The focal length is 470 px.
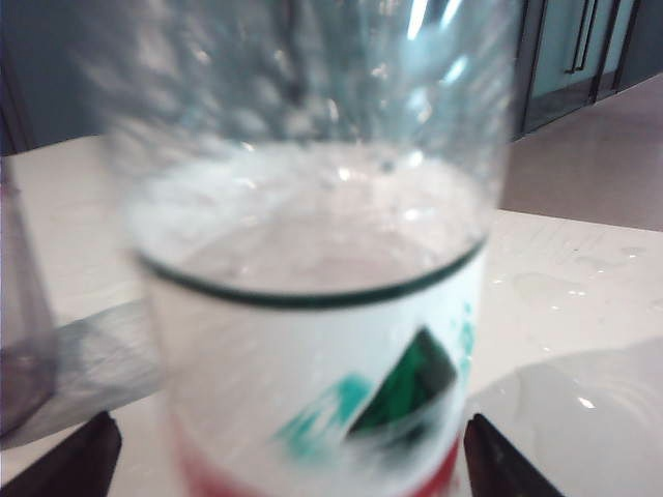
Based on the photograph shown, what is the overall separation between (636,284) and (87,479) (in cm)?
31.8

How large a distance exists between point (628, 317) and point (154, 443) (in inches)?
10.00

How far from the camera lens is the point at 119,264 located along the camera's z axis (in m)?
0.33

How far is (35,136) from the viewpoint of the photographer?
1.22 metres

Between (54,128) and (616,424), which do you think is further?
(54,128)

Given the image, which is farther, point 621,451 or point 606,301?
point 606,301

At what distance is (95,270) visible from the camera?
318 millimetres

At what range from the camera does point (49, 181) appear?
18.61 inches

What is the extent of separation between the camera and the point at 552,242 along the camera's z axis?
0.35m

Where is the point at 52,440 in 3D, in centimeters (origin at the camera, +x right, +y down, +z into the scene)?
(-11.7, 8.0, 19.4)

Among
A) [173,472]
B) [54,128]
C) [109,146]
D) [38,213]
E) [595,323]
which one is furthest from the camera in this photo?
[54,128]

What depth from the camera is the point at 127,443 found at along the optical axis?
19.3cm

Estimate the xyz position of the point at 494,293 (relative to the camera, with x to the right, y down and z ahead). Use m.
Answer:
(0.097, 0.029, 0.290)

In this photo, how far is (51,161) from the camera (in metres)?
0.53

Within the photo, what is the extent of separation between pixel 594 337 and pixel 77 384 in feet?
0.86

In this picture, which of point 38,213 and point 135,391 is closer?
point 135,391

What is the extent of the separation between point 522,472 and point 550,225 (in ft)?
1.08

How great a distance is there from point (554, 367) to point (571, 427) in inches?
1.50

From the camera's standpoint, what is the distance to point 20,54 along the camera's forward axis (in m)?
1.14

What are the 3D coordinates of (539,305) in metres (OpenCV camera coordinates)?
(0.119, 0.035, 0.279)

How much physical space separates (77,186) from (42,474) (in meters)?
0.45

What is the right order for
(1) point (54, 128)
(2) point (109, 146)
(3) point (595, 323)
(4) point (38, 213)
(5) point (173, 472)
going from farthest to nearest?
(1) point (54, 128) → (2) point (109, 146) → (4) point (38, 213) → (3) point (595, 323) → (5) point (173, 472)

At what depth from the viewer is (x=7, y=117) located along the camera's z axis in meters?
1.15
